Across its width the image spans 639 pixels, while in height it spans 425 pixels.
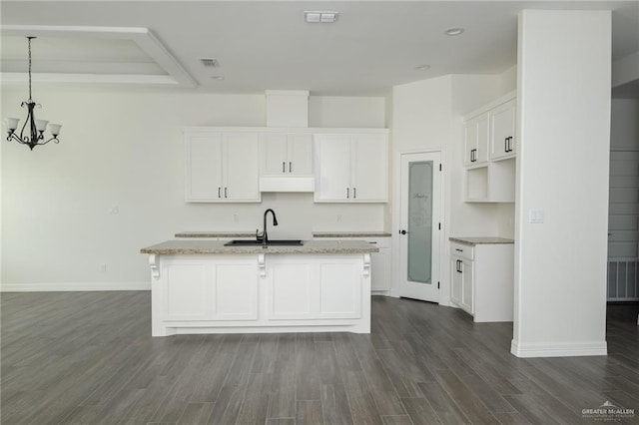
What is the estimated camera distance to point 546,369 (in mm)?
3230

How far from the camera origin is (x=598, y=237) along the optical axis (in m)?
3.51

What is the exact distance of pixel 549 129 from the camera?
3.48 meters

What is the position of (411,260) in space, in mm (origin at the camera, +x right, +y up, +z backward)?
(1271, -666, -5637)

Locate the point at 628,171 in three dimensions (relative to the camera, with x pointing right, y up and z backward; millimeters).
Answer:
(4225, 567, -5602)

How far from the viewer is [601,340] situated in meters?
3.56

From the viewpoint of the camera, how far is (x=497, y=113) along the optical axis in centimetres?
434

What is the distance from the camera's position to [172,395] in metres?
2.80

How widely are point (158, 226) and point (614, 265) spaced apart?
6515mm

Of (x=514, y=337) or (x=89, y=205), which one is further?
(x=89, y=205)

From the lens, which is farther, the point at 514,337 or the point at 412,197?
the point at 412,197

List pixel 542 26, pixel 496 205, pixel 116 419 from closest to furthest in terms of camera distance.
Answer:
pixel 116 419, pixel 542 26, pixel 496 205

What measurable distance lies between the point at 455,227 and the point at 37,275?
19.9ft

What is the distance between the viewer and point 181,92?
20.0 feet

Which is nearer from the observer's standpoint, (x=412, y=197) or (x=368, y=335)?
(x=368, y=335)

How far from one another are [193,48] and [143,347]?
3.02 m

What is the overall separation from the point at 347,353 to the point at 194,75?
3.91m

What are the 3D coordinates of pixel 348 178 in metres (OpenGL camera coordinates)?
(0.43, 0.51, -6.04)

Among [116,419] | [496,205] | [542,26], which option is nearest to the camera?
[116,419]

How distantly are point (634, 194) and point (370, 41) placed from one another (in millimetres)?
4344

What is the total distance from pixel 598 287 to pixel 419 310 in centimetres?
200

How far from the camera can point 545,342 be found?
3.51 m

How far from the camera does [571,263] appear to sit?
11.5 feet
